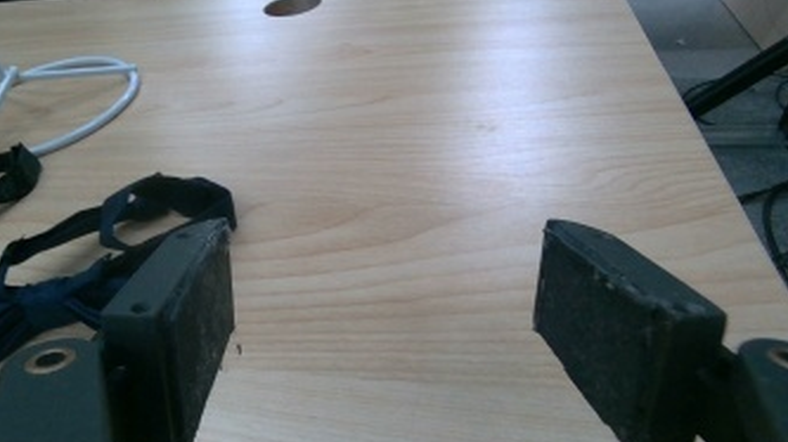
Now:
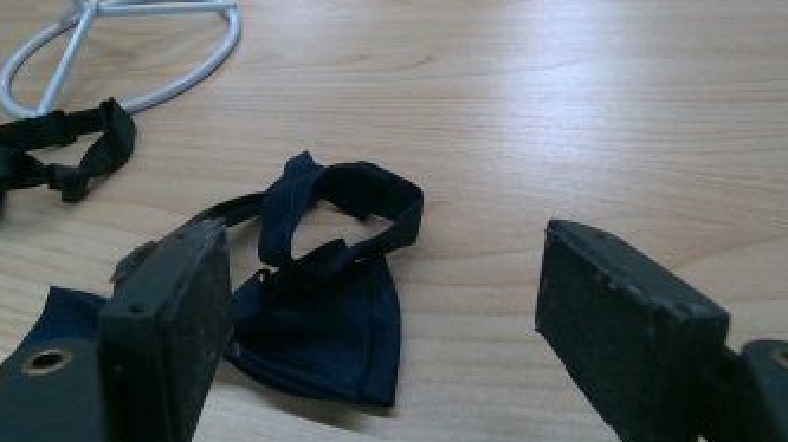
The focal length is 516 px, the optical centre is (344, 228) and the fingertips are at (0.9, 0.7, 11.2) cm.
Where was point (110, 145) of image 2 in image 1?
[15, 178]
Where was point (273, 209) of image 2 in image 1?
[105, 217]
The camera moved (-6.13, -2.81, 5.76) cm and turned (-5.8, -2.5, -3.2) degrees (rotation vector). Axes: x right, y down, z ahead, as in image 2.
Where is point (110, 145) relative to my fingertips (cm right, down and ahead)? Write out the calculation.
In image 1: (15, 178)
Lens distortion: small
Corrected for the turn = (15, 178) rotated by (5.8, 2.5, 3.2) degrees = (45, 109)
Disparity in x = 45 - 110 = -65 px
Pixels from centre = 45 - 344 = -299 px
Depth = (focal length × move right - pixels from centre × move ahead) / disparity = (516 × (-6.13) - (-299) × 5.76) / (-65) = (-3163.08 - (-1722.24)) / (-65) = -1440.84 / (-65) = 22.2 cm
Right of the camera = (x - centre x) × depth / focal length = (110 - 344) × 22.2 / 516 = -10.1 cm
Down from the camera = (y - centre y) × depth / focal length = (145 - 228) × 22.2 / 516 = -3.6 cm
From the fingertips = (right, down, depth) - fingertips = (-10.1, -3.6, 22.2) - (0.9, 0.7, 11.2) = (-11.0, -4.3, 11.0) cm
Between the fingers? no
